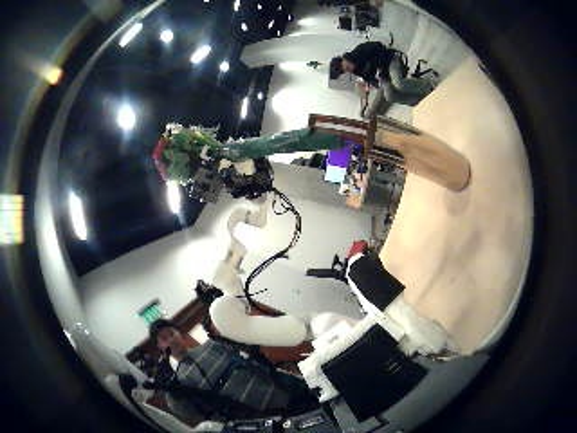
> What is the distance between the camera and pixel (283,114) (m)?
Somewhere near 3.844 m.
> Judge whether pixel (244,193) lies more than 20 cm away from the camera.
yes
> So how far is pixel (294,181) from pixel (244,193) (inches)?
Just about 106.0 in.
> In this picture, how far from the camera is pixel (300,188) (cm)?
About 304.9 cm.
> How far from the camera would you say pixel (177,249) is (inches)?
93.9 in or so.
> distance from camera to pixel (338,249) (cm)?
Looks like 243.7 cm.
